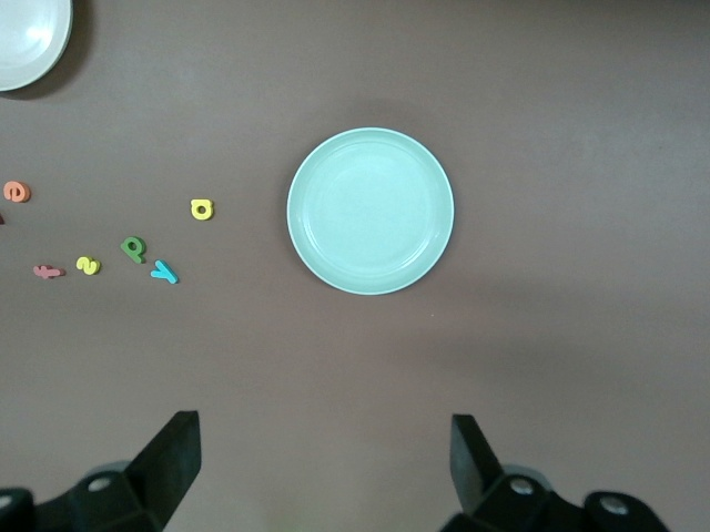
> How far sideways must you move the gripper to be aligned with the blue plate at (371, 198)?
The left/right displacement of the blue plate at (371, 198) relative to the tool tip is 3.1 cm right.
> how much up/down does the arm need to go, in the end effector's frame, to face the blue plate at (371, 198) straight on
The TCP, moving up or down in the tool frame to center on the blue plate at (371, 198), needs to go 10.1 cm up.
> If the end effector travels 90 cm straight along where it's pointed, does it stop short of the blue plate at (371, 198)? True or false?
False
